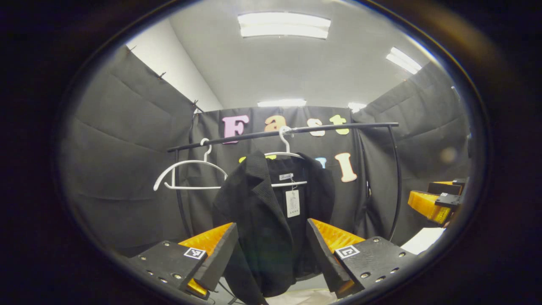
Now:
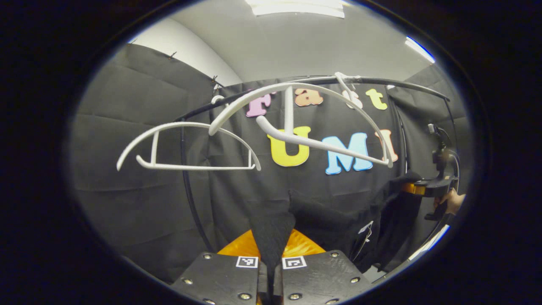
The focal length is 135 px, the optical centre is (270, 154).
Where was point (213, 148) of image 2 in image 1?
[192, 170]
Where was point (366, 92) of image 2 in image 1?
[330, 118]
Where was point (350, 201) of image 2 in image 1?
hidden
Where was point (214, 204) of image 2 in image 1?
[194, 219]
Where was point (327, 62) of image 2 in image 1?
[298, 86]
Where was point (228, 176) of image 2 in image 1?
[205, 194]
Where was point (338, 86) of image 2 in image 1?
[303, 115]
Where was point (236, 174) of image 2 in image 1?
[212, 193]
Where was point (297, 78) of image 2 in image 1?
[267, 108]
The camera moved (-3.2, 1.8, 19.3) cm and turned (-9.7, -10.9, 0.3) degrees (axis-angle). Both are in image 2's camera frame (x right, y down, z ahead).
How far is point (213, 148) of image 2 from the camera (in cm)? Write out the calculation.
Same point in image 1: (192, 170)
Lens distortion: too large to triangulate
Depth: about 103.8 cm
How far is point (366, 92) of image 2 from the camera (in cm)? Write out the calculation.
Same point in image 1: (330, 118)
Lens distortion: too large to triangulate
Depth: about 81.4 cm
